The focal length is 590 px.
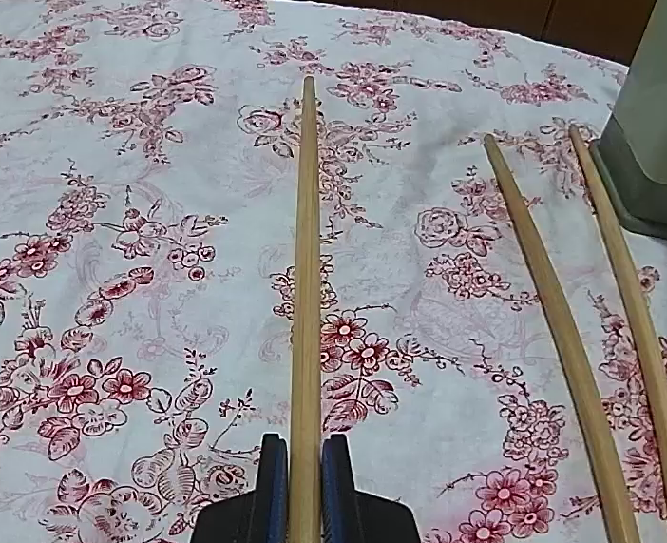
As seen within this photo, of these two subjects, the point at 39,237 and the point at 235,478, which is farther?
the point at 39,237

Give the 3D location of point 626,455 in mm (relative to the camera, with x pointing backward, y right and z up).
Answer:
(-140, 81, -49)

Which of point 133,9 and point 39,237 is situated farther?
point 133,9

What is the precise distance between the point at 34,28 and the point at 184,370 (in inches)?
9.02

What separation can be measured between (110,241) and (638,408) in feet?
0.537

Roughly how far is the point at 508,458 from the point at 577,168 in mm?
141

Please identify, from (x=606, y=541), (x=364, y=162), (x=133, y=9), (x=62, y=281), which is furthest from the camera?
(x=133, y=9)

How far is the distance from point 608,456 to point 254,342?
0.099 m

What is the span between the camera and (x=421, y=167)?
0.690 feet

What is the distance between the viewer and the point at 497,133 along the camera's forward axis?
23.6 centimetres

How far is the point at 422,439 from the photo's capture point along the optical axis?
137 millimetres

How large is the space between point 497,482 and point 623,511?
0.117 feet

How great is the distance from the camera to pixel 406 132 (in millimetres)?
225

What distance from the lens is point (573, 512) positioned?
0.418 feet

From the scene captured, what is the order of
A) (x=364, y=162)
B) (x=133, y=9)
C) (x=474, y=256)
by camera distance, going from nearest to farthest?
(x=474, y=256), (x=364, y=162), (x=133, y=9)

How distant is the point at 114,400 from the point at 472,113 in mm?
188

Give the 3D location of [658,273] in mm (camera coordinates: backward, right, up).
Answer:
(-192, 120, 1)

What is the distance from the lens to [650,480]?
0.444 ft

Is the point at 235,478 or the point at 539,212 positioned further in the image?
the point at 539,212

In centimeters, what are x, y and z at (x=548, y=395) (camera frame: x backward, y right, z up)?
(-15.1, 5.9, -3.3)

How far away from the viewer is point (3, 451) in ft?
0.385

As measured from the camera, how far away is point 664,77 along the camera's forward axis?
181 millimetres

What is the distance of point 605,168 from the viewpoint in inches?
8.85
